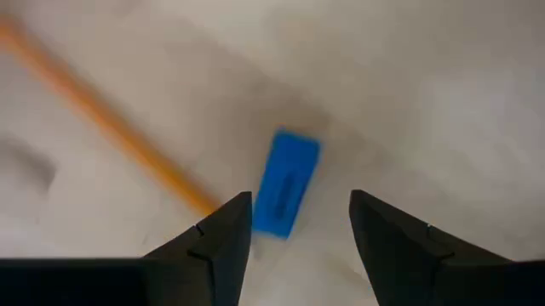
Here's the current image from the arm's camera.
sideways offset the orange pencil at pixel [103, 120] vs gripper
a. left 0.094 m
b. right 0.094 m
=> a
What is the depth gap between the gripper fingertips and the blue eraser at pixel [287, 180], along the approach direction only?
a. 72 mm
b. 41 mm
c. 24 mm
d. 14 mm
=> c
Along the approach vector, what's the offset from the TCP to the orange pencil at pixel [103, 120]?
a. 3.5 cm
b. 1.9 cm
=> a
